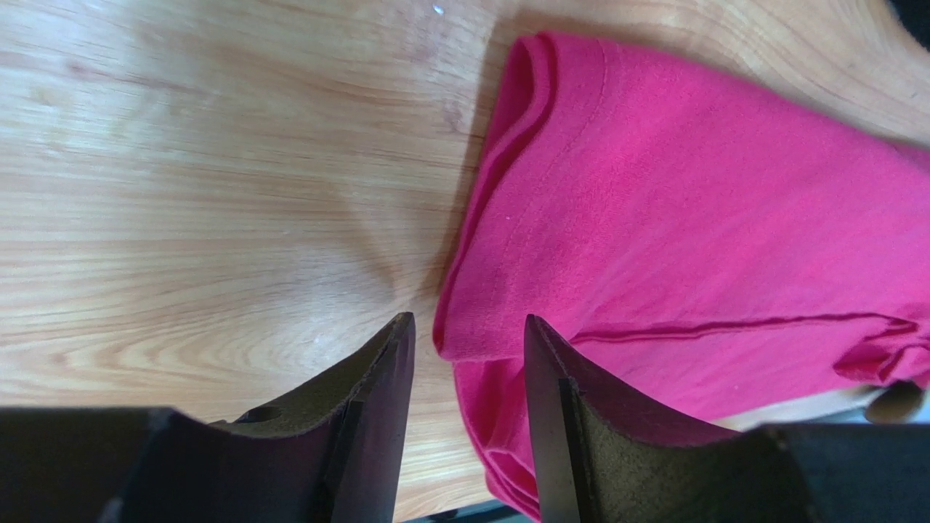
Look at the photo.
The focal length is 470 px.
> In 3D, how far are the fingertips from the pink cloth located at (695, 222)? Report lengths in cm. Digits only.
10.5
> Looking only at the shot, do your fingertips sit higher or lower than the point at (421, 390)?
higher
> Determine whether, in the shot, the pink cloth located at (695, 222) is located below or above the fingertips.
above
